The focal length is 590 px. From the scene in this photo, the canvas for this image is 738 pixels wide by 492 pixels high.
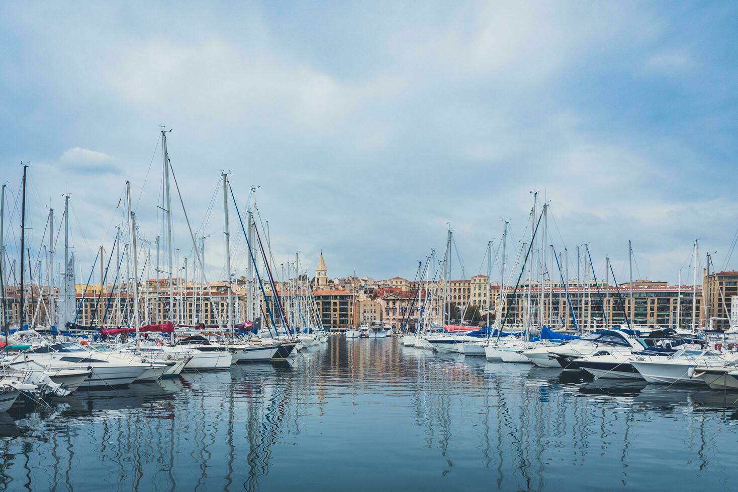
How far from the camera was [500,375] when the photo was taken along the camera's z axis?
1307 inches

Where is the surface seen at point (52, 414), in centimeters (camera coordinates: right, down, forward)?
(-1051, 560, 1962)

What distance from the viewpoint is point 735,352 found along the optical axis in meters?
30.4

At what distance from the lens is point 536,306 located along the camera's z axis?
6438 centimetres

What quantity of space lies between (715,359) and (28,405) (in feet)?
93.3

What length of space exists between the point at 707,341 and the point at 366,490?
37.8 meters

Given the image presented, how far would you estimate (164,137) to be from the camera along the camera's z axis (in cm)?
3341

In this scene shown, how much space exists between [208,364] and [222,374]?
1709 mm

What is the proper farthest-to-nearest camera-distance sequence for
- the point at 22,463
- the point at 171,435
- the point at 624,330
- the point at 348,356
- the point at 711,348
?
1. the point at 348,356
2. the point at 624,330
3. the point at 711,348
4. the point at 171,435
5. the point at 22,463

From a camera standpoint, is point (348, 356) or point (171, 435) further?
point (348, 356)

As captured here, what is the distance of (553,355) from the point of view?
35219 mm

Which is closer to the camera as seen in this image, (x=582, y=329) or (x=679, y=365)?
(x=679, y=365)

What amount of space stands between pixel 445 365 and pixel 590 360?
12.2 meters

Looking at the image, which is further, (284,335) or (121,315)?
(121,315)

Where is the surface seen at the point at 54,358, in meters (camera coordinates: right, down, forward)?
(-13.22, 4.75, 24.86)

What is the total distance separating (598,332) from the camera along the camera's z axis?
3659cm

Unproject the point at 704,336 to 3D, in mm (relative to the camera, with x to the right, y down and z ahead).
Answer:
(27339, 7352, 48156)

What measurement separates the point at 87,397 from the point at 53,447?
9.15 meters

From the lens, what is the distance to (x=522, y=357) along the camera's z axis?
4125 cm

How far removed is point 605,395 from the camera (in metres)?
25.0

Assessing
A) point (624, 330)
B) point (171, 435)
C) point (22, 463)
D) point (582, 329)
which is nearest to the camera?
point (22, 463)

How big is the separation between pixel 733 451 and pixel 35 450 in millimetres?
17543

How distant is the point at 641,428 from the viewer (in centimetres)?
1780
